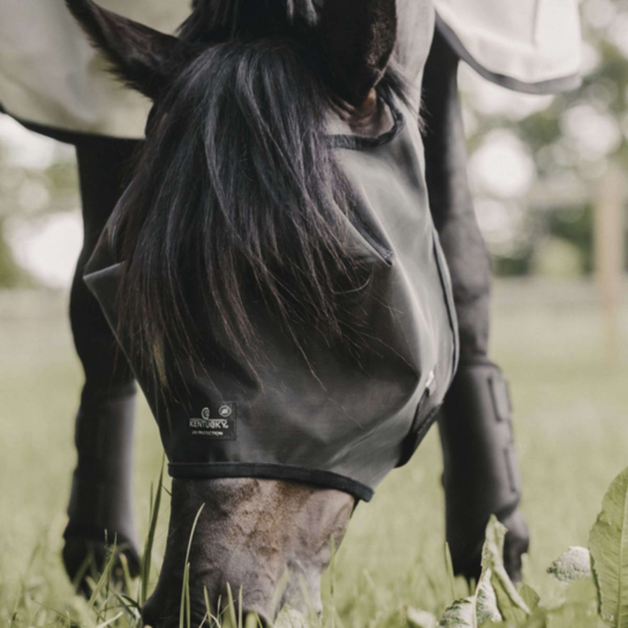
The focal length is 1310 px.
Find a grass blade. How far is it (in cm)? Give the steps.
Location: (150, 536)
Edges: (141, 605), (164, 455)
Size in pixels = sqrt((164 - 141)^2 + (605 - 455)^2) = 152 px
Real size: about 18.1 cm
Depth = focal length * real size / size in pixels = 1310 * 18.1 / 152 = 156.0 cm
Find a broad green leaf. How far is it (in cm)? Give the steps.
Location: (500, 574)
Edges: (491, 515), (514, 620)
Size in pixels = sqrt((514 - 491)^2 + (620 - 515)^2) = 107 px
Real size: about 11.6 cm
Depth = focal length * real size / size in pixels = 1310 * 11.6 / 107 = 142.0 cm
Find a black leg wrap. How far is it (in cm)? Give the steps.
Location: (480, 467)
Edges: (474, 361), (478, 572)
Size in pixels = sqrt((478 - 474)^2 + (572 - 361)^2) = 211 px
Real size: about 32.0 cm
Depth = focal length * real size / size in pixels = 1310 * 32.0 / 211 = 198.7 cm
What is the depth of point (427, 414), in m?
1.630
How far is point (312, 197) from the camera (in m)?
1.496
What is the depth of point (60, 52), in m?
2.023
